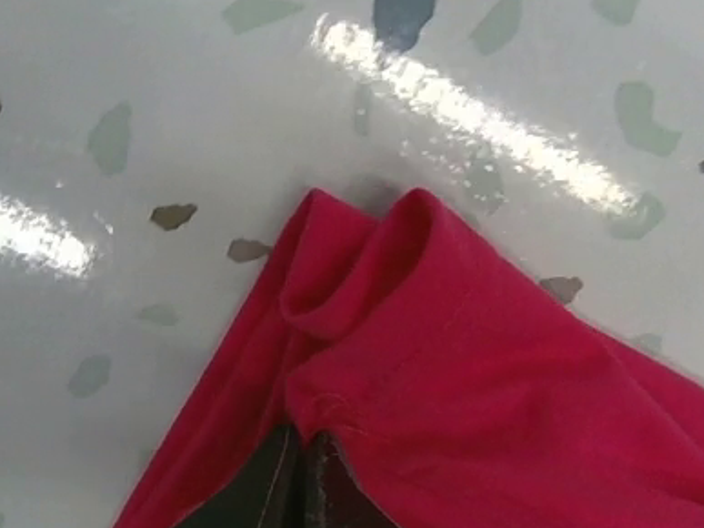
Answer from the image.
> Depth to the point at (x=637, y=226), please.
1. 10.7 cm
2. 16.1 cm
2.
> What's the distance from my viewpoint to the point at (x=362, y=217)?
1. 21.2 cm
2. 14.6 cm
2.
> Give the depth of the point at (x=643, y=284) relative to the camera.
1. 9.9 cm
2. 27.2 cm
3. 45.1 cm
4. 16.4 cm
4.
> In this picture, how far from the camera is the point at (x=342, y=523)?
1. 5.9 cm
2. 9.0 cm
2.
